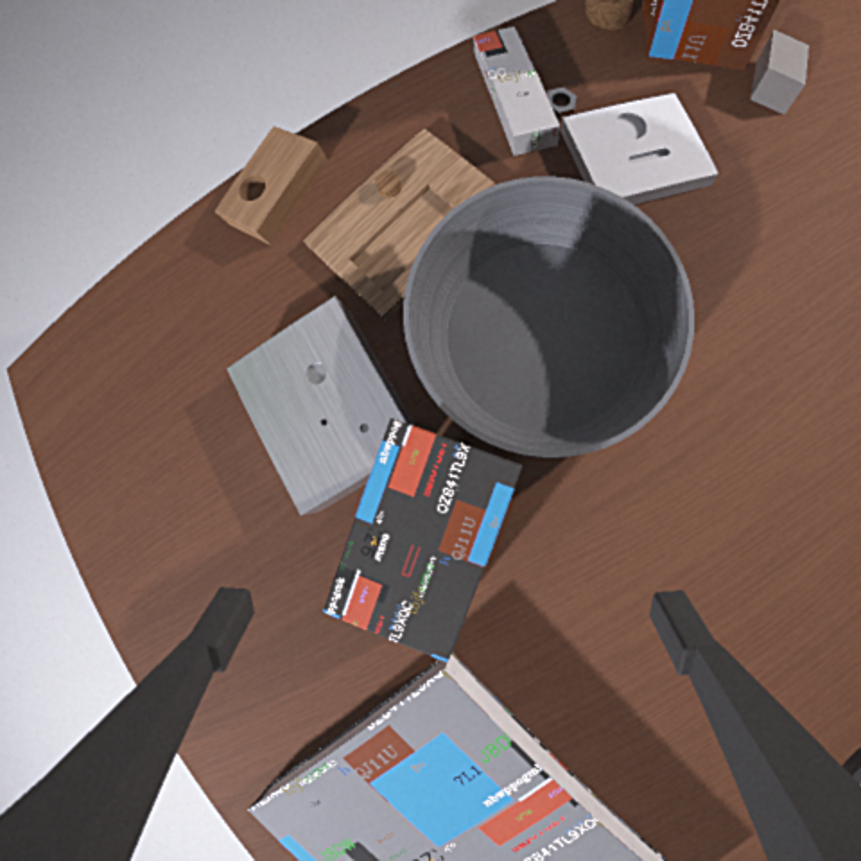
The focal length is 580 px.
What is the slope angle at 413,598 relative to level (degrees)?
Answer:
around 0 deg
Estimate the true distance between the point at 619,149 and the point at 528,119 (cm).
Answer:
around 6 centimeters
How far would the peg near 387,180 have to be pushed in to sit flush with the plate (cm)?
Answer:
around 1 centimeter
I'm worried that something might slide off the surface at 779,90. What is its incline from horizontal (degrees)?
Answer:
around 90 deg
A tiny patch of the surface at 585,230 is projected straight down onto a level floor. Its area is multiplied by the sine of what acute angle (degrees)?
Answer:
around 17 deg
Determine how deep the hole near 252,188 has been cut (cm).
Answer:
around 1 centimeter
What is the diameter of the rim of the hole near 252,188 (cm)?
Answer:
around 2 centimeters
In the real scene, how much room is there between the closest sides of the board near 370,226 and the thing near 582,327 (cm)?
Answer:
around 1 centimeter
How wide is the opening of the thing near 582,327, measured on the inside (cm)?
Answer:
around 14 centimeters
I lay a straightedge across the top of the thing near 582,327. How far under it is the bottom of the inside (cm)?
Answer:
around 6 centimeters
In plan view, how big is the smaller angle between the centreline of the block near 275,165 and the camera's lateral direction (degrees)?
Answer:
around 59 deg
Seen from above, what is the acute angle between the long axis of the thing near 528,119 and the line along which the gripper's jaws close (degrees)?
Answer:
around 75 deg
